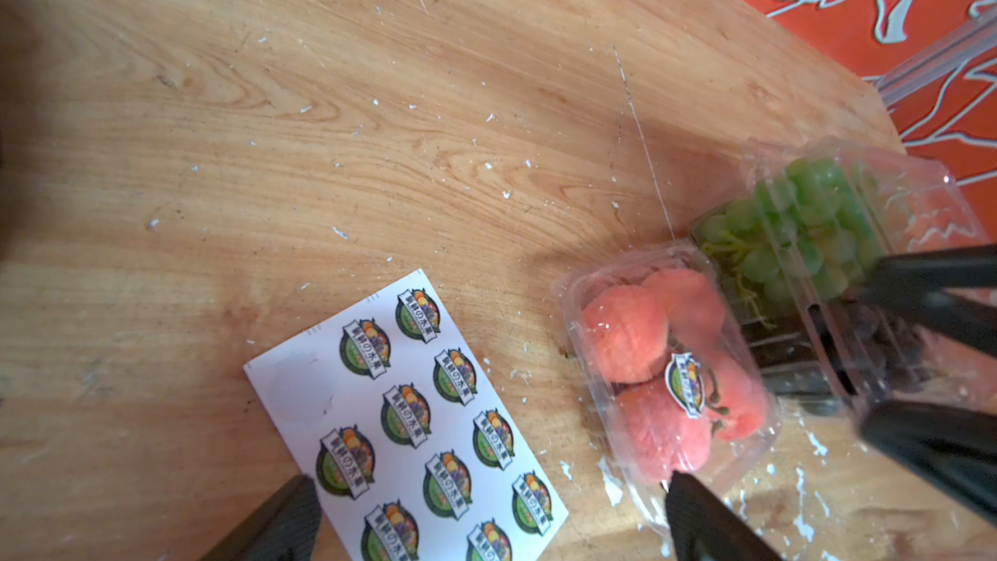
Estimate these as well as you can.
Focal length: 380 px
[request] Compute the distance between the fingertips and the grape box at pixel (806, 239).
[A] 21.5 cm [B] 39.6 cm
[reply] [A]
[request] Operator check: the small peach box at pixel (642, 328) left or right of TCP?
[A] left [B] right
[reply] [B]
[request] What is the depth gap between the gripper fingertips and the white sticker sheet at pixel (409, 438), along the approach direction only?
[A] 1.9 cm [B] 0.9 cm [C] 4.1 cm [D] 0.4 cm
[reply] [C]
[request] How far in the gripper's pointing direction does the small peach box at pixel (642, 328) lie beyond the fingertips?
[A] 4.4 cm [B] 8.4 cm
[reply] [B]
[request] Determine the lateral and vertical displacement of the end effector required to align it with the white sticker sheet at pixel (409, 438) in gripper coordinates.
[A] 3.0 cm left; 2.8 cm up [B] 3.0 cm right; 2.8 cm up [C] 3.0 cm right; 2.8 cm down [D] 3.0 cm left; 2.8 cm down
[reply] [D]
